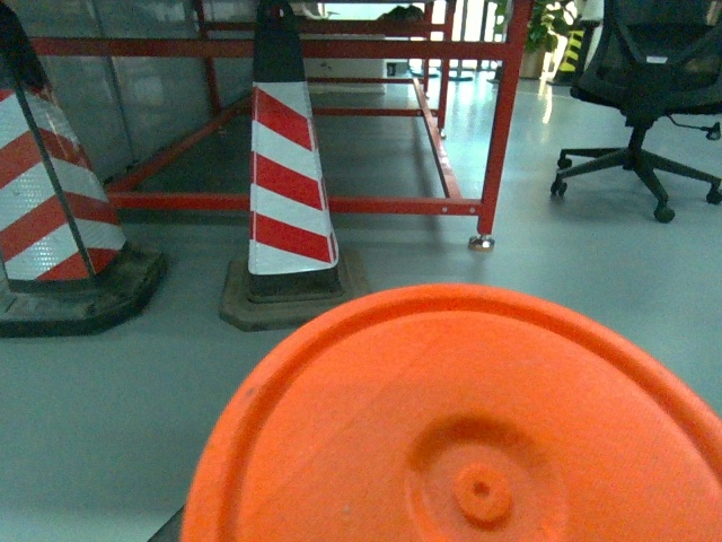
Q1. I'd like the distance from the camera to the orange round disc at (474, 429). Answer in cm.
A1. 8.3 centimetres.

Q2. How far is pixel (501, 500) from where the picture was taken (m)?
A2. 0.072 metres.

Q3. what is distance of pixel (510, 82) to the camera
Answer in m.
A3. 1.131 metres.

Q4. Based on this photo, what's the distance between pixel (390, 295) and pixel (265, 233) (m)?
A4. 0.956 metres.

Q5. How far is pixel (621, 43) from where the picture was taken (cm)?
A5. 148.4 centimetres.

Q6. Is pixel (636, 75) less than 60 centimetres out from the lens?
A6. No.

